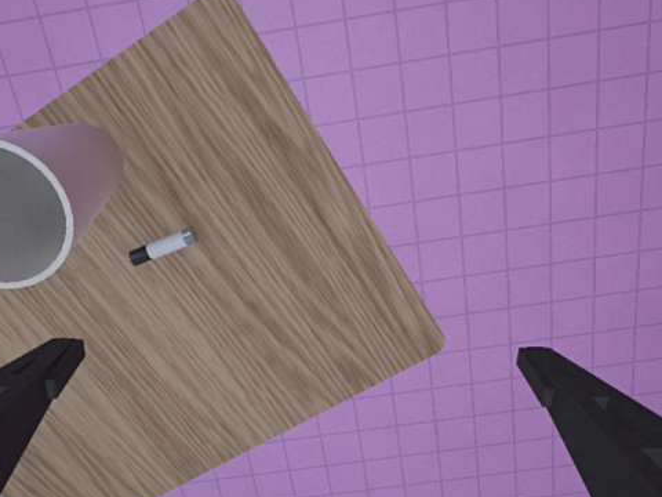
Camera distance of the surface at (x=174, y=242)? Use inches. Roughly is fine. 13 in
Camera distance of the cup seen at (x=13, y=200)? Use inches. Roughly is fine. 11 in
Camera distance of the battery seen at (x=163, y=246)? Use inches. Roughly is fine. 13 in
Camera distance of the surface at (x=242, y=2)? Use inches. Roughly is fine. 12 in
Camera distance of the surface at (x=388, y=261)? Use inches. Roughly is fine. 14 in
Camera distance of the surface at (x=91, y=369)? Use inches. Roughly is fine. 15 in
